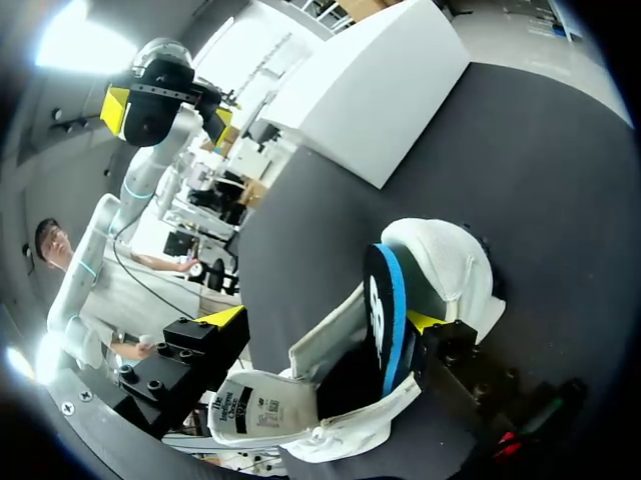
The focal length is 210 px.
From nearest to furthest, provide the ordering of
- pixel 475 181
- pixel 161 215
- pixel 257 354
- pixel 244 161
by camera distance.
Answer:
pixel 475 181
pixel 257 354
pixel 161 215
pixel 244 161

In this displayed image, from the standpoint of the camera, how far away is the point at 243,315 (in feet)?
0.357

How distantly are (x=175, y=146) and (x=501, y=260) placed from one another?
0.528m

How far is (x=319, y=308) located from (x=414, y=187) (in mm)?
201

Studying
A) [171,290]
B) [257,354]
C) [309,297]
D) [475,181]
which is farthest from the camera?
[171,290]

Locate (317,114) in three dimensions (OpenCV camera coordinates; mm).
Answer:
(-4, -122, 188)

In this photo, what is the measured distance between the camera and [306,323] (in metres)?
0.289

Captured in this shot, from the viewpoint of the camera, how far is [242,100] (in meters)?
3.038

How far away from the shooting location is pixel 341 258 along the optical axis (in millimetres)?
288

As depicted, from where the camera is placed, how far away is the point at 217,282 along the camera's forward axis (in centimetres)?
197.9

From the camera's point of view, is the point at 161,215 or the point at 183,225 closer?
the point at 161,215

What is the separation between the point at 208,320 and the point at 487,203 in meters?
0.238

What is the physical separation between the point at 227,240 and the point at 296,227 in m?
1.678

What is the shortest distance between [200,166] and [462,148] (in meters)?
4.607

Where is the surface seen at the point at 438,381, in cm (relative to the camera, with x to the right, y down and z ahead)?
(4.2, 5.3, 5.5)

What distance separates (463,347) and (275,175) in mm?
3315

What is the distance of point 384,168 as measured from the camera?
0.258 m

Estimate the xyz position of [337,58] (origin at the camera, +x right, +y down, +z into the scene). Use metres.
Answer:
(0.020, -0.245, 0.216)

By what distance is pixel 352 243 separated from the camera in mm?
282

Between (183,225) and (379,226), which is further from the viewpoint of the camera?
(183,225)

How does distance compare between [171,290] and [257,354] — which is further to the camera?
[171,290]

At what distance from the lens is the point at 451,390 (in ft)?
0.148

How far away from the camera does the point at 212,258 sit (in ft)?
7.604
